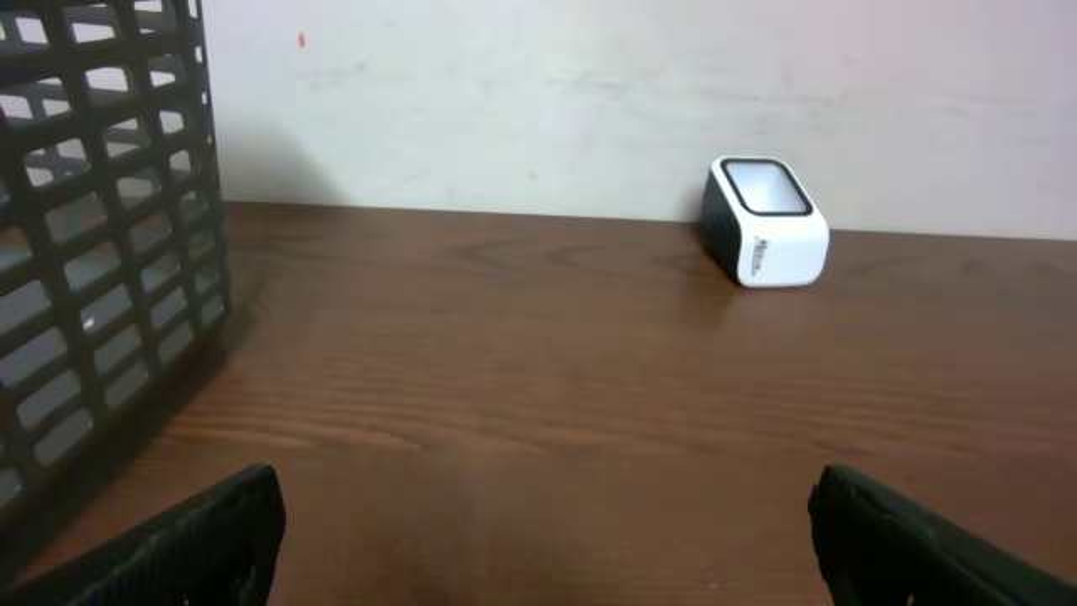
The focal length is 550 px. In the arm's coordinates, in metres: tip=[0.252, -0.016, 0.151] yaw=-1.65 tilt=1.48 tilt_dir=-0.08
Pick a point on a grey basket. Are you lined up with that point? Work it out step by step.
Grey basket: at (113, 270)
Where the gripper would land if it went straight down: below the picture
Offset right in the picture ≈ -0.195 m
Offset up in the picture ≈ 0.156 m
Picture right, in the arm's axes = (cos(yaw), sin(yaw)) = (cos(-1.65), sin(-1.65)) = (-0.079, -0.997)
Picture up, in the arm's axes = (-sin(yaw), cos(yaw)) = (0.997, -0.079)
Move = offset right × picture right + offset up × picture up = -0.195 × (-0.079, -0.997) + 0.156 × (0.997, -0.079) = (0.171, 0.182) m
Target = tip + move = (0.252, -0.016) + (0.171, 0.182) = (0.423, 0.166) m
Distance to move = √(0.171² + 0.182²) = 0.250 m
Lined up (within 0.02 m)? 0.250 ≥ 0.02, so no
